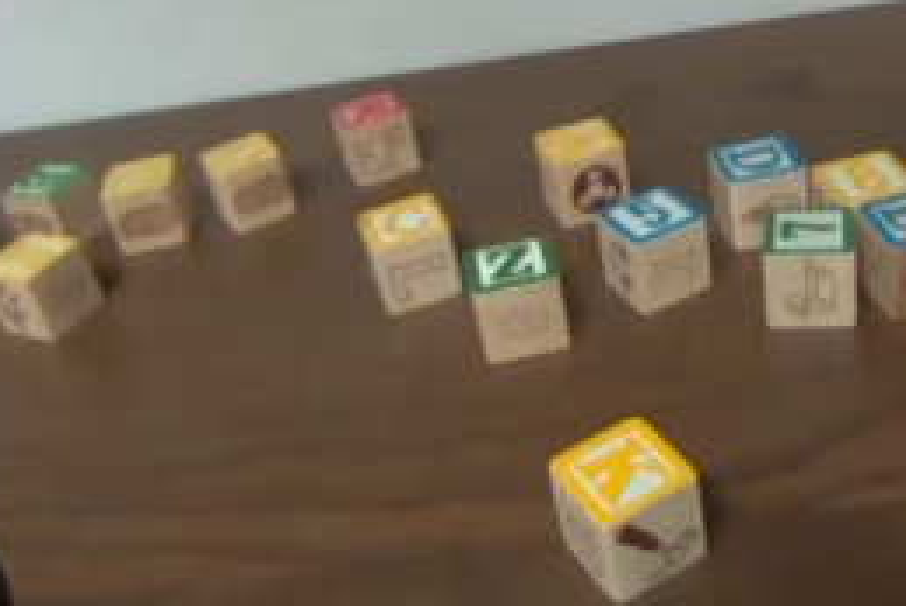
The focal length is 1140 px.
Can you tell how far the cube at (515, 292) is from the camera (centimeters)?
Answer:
In this image, the depth of the cube at (515, 292) is roughly 38.2 centimeters.
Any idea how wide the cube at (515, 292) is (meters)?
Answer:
For the cube at (515, 292), the width is 0.029 meters.
